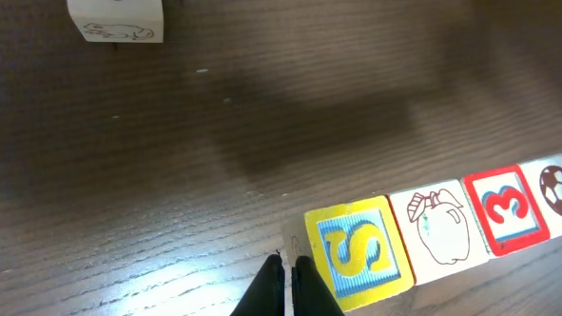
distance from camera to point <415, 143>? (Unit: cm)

Maybe 20.4 cm.

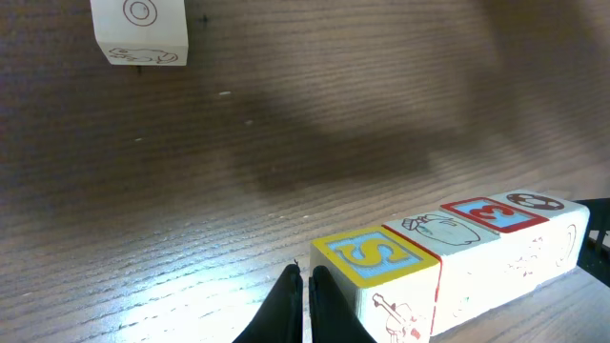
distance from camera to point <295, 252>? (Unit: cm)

Maybe 16.8 cm.

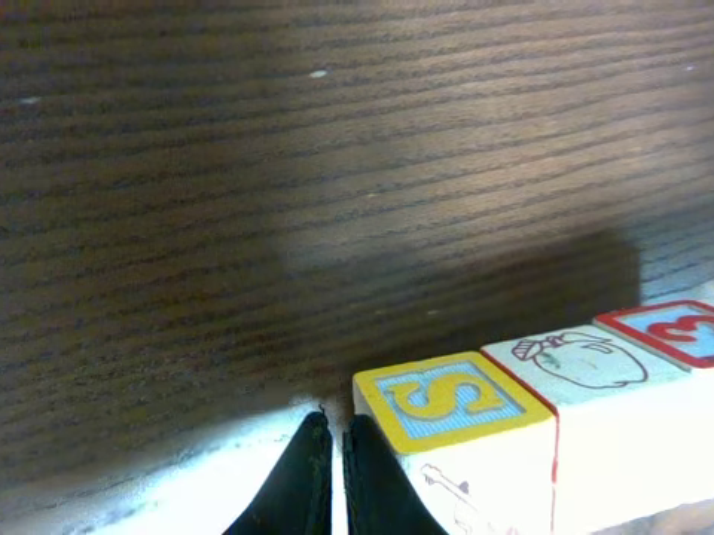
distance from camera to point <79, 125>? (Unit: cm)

Maybe 8.1 cm.

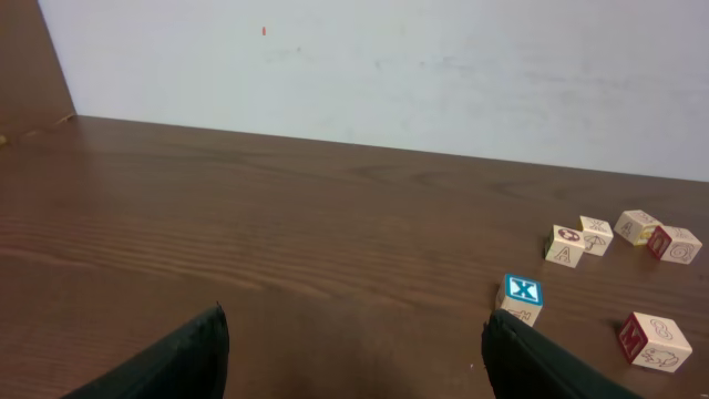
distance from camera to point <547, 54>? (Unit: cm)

Maybe 51.2 cm.

